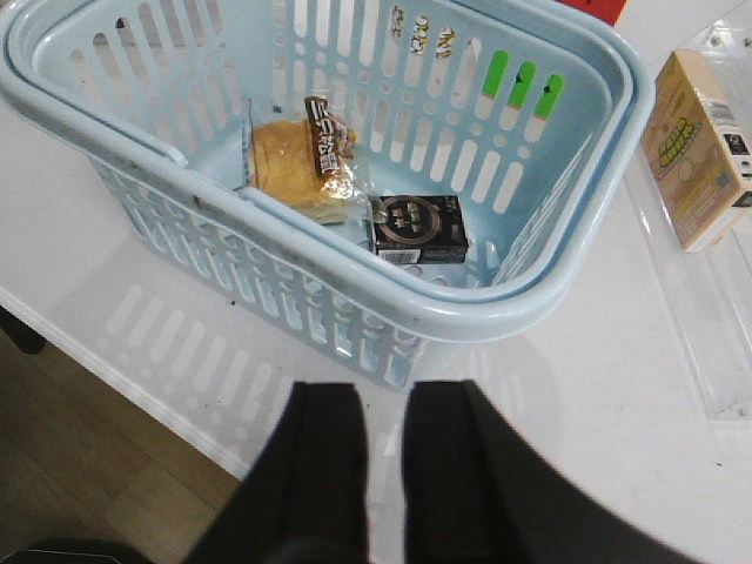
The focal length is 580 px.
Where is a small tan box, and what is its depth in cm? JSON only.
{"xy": [696, 147], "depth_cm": 46.2}
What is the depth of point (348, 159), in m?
0.419
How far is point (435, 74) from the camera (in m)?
0.408
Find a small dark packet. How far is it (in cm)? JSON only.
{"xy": [421, 232], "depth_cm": 43.4}
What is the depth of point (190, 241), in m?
0.367
